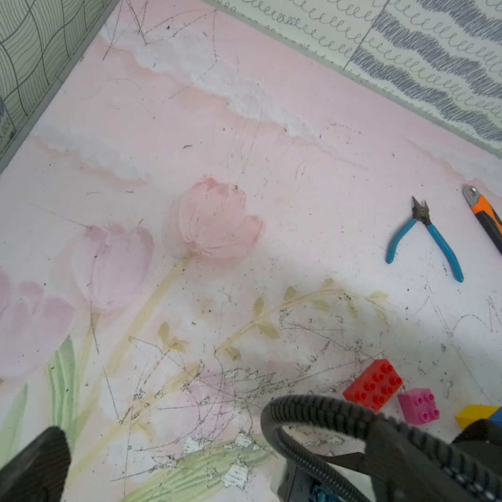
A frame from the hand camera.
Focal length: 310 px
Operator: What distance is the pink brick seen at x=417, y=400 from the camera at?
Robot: Roughly 0.356 m.
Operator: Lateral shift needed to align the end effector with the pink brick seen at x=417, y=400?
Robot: 0.228 m to the right.
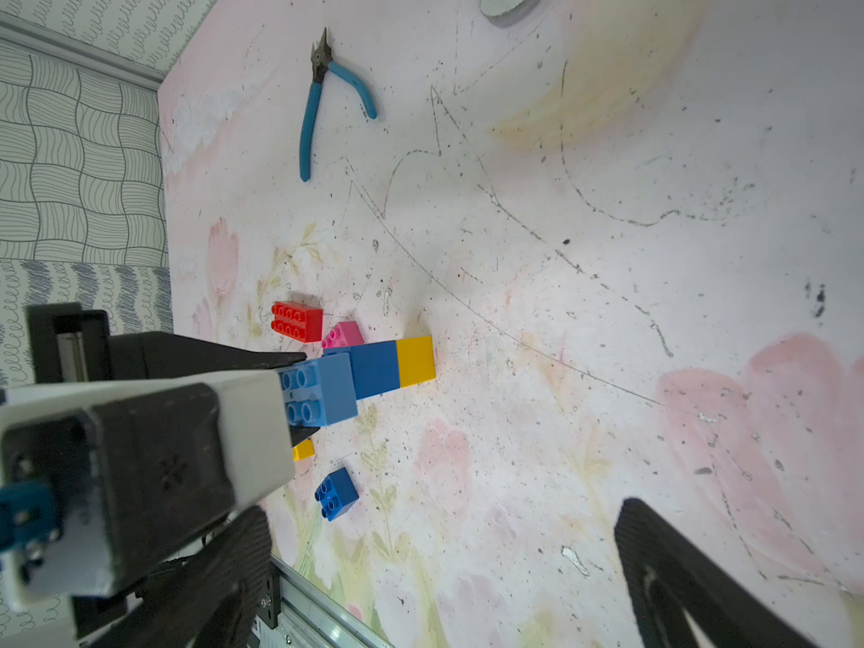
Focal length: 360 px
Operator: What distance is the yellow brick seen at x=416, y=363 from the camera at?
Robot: Roughly 0.259 m.
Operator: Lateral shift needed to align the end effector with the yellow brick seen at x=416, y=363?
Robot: 0.017 m to the left.
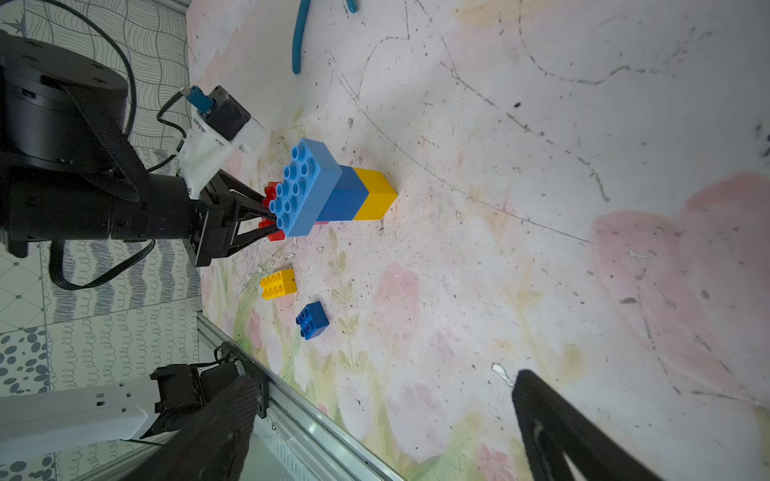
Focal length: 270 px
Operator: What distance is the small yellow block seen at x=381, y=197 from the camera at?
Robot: Roughly 0.242 m.
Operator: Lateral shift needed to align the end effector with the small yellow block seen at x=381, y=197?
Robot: 0.002 m to the left.
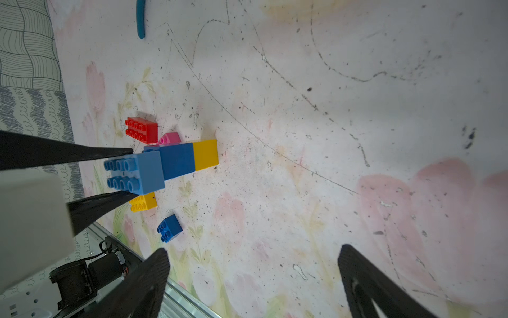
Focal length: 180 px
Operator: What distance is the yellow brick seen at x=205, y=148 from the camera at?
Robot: Roughly 0.217 m.
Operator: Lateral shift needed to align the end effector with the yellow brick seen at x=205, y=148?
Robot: 0.058 m to the left.
